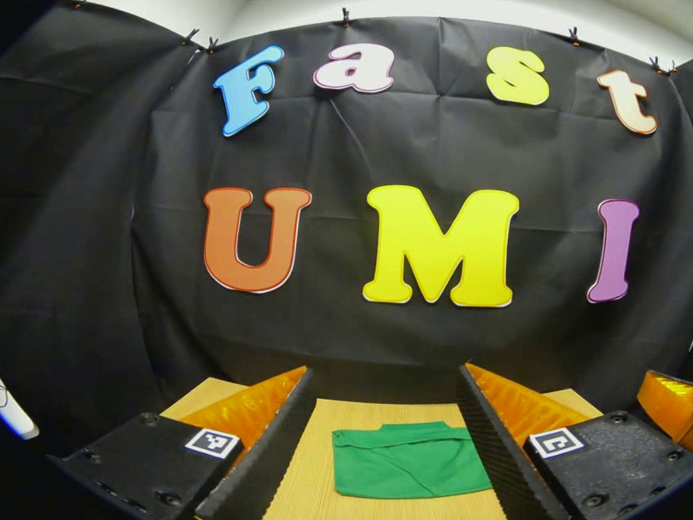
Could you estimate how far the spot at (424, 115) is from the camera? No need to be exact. Roughly 46 cm.
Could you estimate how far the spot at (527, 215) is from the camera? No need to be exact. Roughly 45 cm.
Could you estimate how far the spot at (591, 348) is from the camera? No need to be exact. Roughly 43 cm.
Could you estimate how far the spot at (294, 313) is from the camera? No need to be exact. Roughly 57 cm.
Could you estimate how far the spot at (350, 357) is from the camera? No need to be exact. Roughly 56 cm.
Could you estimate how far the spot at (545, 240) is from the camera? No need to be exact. Roughly 44 cm.
